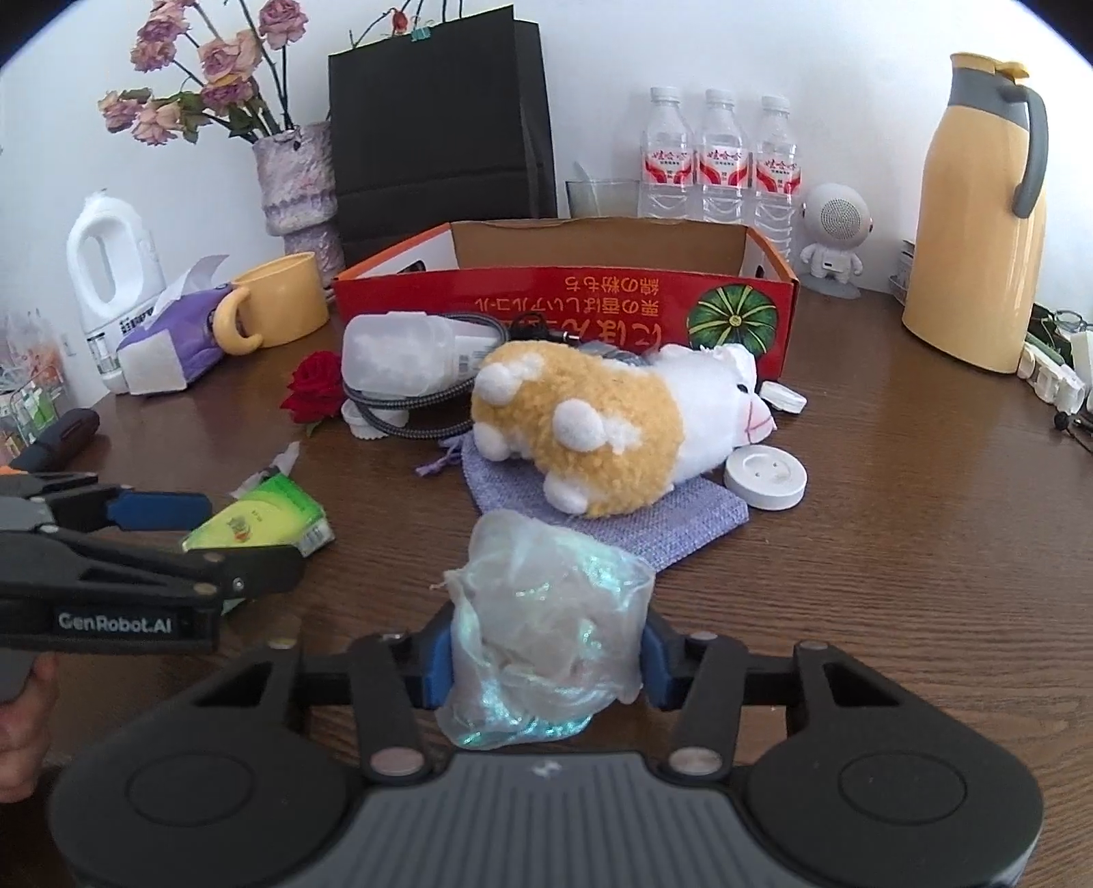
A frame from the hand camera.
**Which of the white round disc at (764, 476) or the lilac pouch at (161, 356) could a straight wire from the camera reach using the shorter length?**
the white round disc

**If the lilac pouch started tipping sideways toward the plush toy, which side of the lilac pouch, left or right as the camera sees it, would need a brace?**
right

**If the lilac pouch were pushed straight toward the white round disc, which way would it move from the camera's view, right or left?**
right

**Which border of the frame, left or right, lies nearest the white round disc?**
right

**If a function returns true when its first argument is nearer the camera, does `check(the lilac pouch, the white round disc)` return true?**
no

